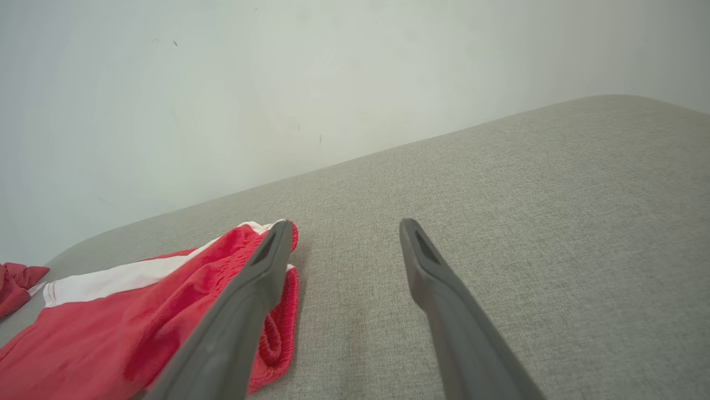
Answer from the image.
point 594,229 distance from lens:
18 centimeters.
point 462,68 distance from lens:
50 centimeters.
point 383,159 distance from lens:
39 centimeters.
